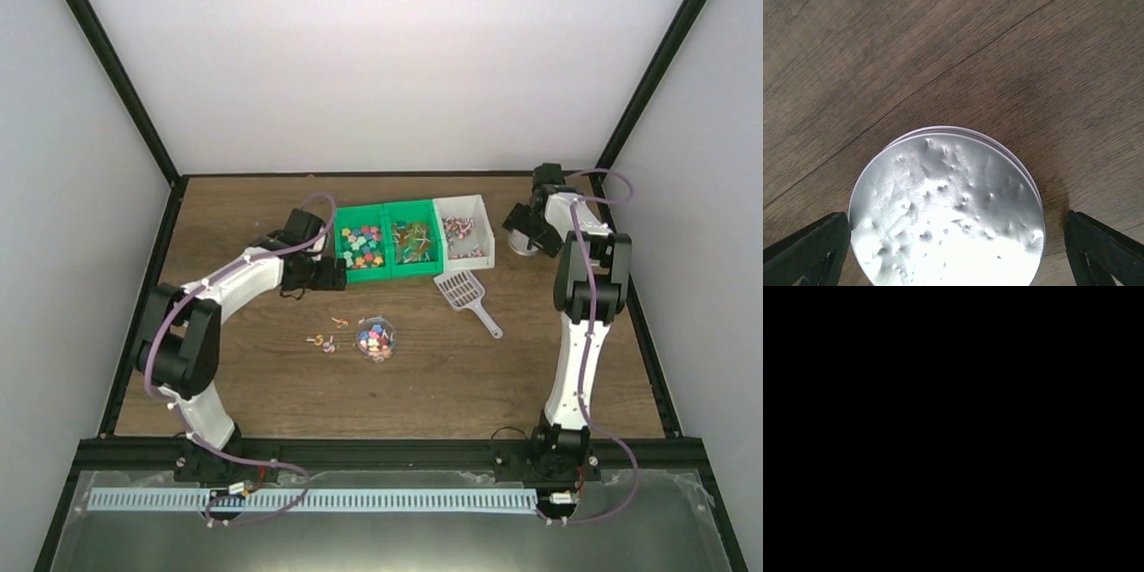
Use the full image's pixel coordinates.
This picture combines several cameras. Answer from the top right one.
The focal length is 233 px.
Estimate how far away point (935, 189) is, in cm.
8.2
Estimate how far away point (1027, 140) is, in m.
0.098
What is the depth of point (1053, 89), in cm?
9.4
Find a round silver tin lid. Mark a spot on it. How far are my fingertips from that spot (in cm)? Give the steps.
Where the fingertips would meet: at (956, 227), depth ≈ 9.5 cm
Round silver tin lid: at (948, 208), depth ≈ 8.3 cm
Ahead = object depth − fingertip depth = 8.3 − 9.5 = -1.2 cm
Right of the fingertips ≈ -0.3 cm
Down from the fingertips ≈ -1.1 cm
Total distance = √(ahead² + right² + down²) = √((-1.2)² + (-0.3)² + (-1.1)²) = 1.7 cm
